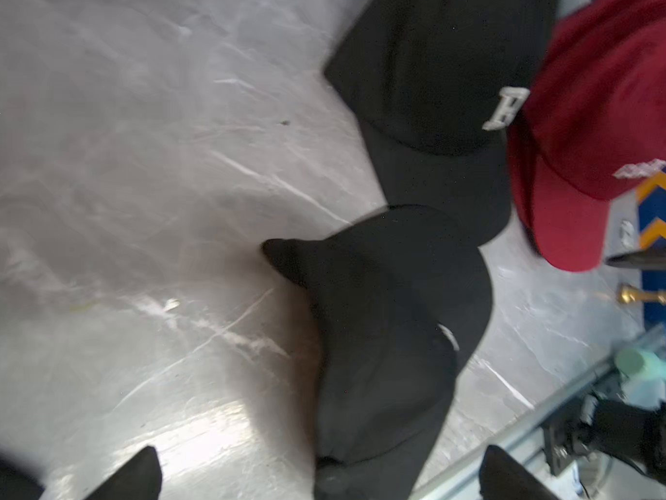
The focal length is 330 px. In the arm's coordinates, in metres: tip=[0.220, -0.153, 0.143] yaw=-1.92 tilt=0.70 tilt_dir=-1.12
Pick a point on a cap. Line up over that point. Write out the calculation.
Cap: at (435, 62)
Where the gripper would land: (220, 366)
Gap right in the picture ≈ 0.130 m
Gap up in the picture ≈ 0.190 m
Picture right, in the arm's axes = (cos(yaw), sin(yaw)) = (cos(-1.92), sin(-1.92)) = (-0.342, -0.940)
Picture up, in the arm's axes = (-sin(yaw), cos(yaw)) = (0.940, -0.342)
Move = gap right × picture right + gap up × picture up = 0.130 × (-0.342, -0.940) + 0.190 × (0.940, -0.342) = (0.134, -0.187) m
New position = tip + move = (0.220, -0.153) + (0.134, -0.187) = (0.354, -0.340) m
Length of the move = √(0.134² + (-0.187)²) = 0.230 m
Lined up to begin with (within 0.02 m)? 0.230 ≥ 0.02, so no
